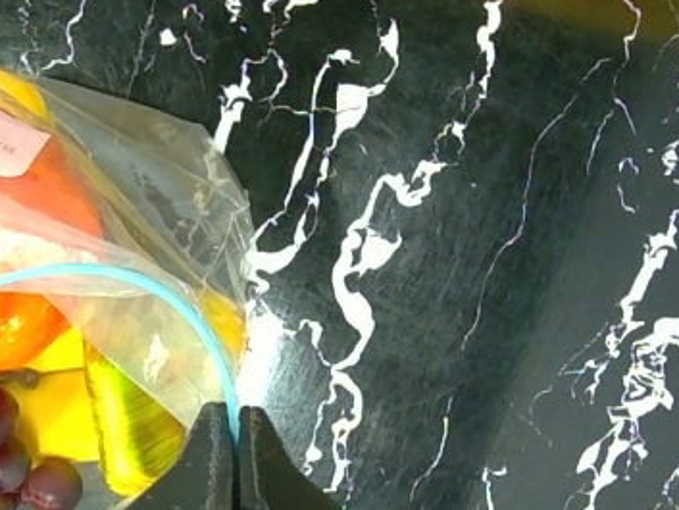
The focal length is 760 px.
(1) depth of the surface at (x=491, y=470)
Solution: Approximately 0.351 metres.
(2) Who is nearer to the camera, the surface at (x=41, y=382) or the surface at (x=624, y=358)?
Solution: The surface at (x=41, y=382).
(3) Estimate the distance between the camera and the surface at (x=470, y=64).
Solution: Approximately 0.321 metres.
(4) Tell me the distance between the camera and the surface at (x=229, y=176).
Solution: Approximately 0.319 metres.
(5) What distance separates the surface at (x=543, y=66) from the camera?
Solution: Approximately 0.323 metres.
(6) How far is the surface at (x=229, y=176) from the surface at (x=41, y=382)?
Solution: Approximately 0.127 metres.
(7) Guess how far the surface at (x=376, y=443) is from the lens.
Solution: Approximately 0.345 metres.
